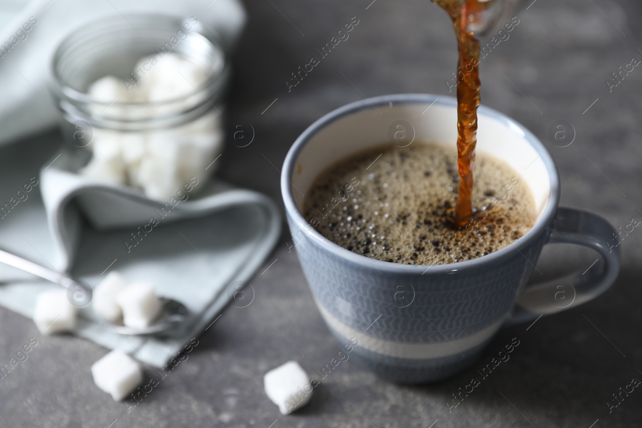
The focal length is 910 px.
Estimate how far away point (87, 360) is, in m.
0.32
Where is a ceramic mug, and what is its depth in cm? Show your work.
Location: (435, 292)
Opposite edges: (281, 187), (589, 299)
Size in pixels = √((589 − 281)² + (299 − 187)²) = 328 px
Actual size ≈ 10.3 cm
Distance = focal length × actual size / size in pixels = 910 × 10.3 / 328 = 28.6 cm
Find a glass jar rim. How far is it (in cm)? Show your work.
Location: (144, 47)
Opposite edges: (52, 69), (225, 56)
Size in pixels = √((225 − 52)² + (69 − 56)²) = 173 px
Actual size ≈ 7.6 cm
Distance = focal length × actual size / size in pixels = 910 × 7.6 / 173 = 40.0 cm
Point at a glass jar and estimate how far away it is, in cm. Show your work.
Location: (137, 115)
Opposite edges: (110, 17), (176, 190)
Size in pixels = √((176 − 110)² + (190 − 17)²) = 185 px
Actual size ≈ 7.6 cm
Distance = focal length × actual size / size in pixels = 910 × 7.6 / 185 = 37.4 cm
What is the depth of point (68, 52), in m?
0.39
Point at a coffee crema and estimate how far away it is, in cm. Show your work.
Location: (418, 205)
Opposite edges: (304, 201), (533, 209)
Size in pixels = √((533 − 304)² + (209 − 201)²) = 229 px
Actual size ≈ 7.6 cm
Distance = focal length × actual size / size in pixels = 910 × 7.6 / 229 = 30.2 cm
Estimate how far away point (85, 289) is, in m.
0.34
